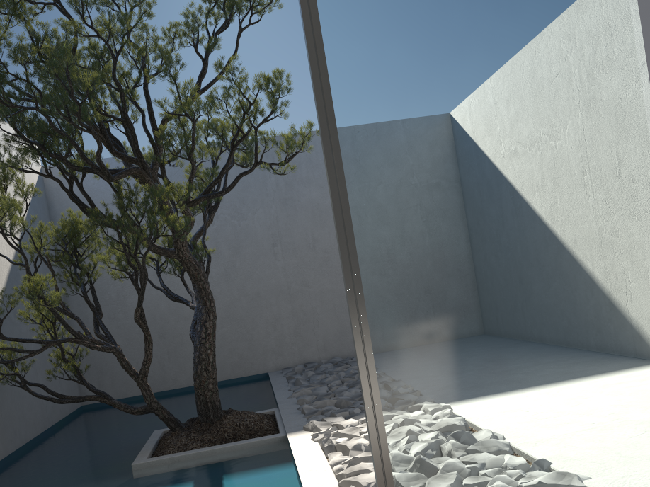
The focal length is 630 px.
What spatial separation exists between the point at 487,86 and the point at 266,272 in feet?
19.3

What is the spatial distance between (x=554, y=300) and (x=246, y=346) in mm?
5944

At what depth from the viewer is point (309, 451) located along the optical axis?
11.4 feet

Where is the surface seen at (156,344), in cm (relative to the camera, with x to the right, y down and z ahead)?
(-195, 117, 717)

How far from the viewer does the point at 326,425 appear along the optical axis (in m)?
3.99

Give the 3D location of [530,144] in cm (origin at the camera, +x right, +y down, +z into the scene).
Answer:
(54, -26, 168)

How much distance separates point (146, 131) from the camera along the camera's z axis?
3.95m

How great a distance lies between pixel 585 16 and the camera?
1729 mm

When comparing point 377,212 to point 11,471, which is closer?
point 377,212

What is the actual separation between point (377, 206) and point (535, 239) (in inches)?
17.0

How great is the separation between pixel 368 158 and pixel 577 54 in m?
0.64

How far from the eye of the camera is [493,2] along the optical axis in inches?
66.9

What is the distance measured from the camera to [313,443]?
366 centimetres

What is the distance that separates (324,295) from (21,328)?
3.32 metres

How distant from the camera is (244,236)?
7408 mm

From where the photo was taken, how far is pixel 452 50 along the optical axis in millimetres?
1673

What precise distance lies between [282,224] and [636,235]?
5935 millimetres

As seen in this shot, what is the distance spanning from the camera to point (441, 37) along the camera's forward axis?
1.67m

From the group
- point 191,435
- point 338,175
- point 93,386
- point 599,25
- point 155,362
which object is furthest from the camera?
point 155,362

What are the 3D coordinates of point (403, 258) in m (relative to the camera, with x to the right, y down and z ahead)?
(0.20, 0.04, 1.61)

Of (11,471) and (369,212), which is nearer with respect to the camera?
(369,212)

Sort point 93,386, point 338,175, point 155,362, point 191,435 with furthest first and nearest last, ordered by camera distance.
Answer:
1. point 155,362
2. point 93,386
3. point 191,435
4. point 338,175

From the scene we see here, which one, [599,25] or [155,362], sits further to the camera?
[155,362]
